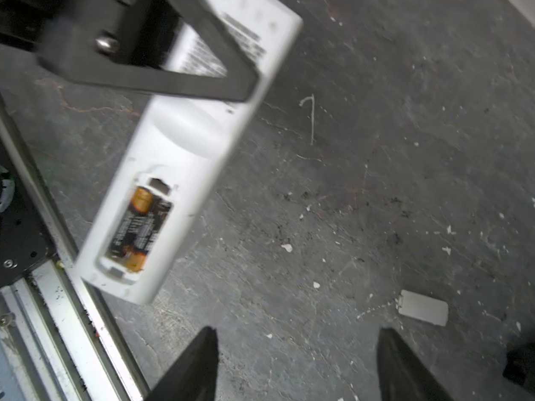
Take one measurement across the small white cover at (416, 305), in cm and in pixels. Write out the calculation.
Actual span ≈ 6.4 cm
Edge pixels: (396, 300), (448, 315)
Apparent span = √((448 - 396)² + (315 - 300)²) = 54 px
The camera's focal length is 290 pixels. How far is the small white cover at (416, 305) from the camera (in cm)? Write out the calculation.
Distance = focal length · actual span / apparent span = 290 · 6.4 / 54 = 34.4 cm
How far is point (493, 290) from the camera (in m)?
0.347
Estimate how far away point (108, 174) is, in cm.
34.7
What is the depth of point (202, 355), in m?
0.076
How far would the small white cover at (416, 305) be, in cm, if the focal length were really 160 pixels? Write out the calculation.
Distance = focal length · actual span / apparent span = 160 · 6.4 / 54 = 19.0 cm
